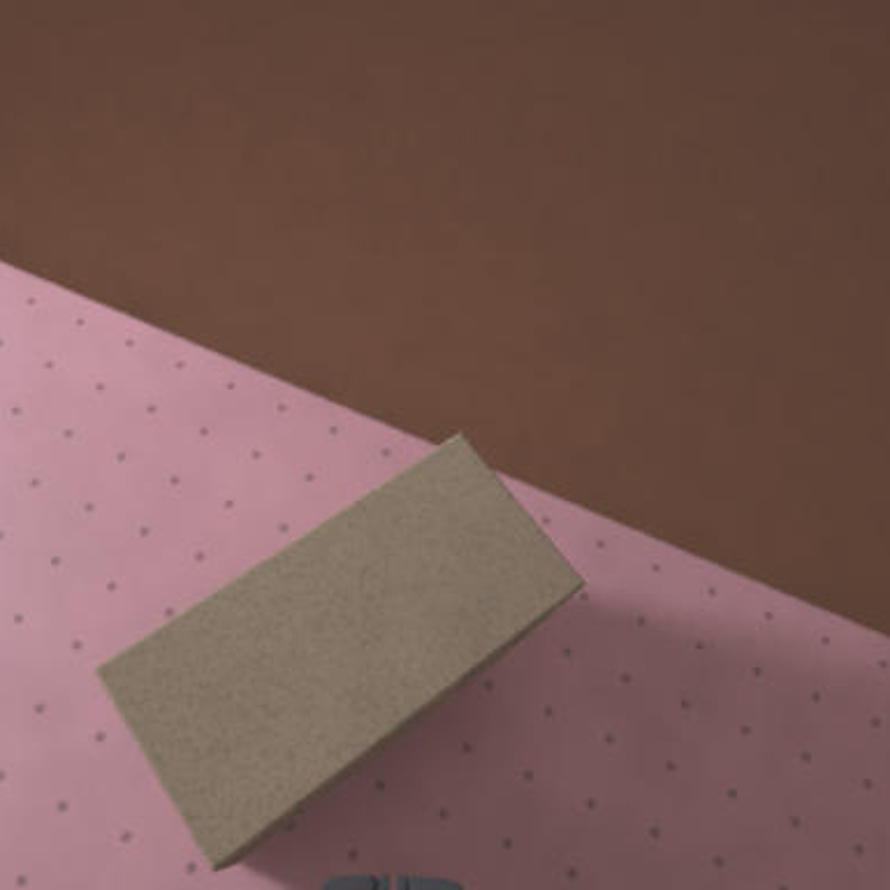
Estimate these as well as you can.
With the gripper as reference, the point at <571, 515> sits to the right.
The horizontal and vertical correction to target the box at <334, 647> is 1.3 cm left and 0.3 cm up.
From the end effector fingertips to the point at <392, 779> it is 15.6 cm.
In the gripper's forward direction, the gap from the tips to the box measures 7.2 cm.
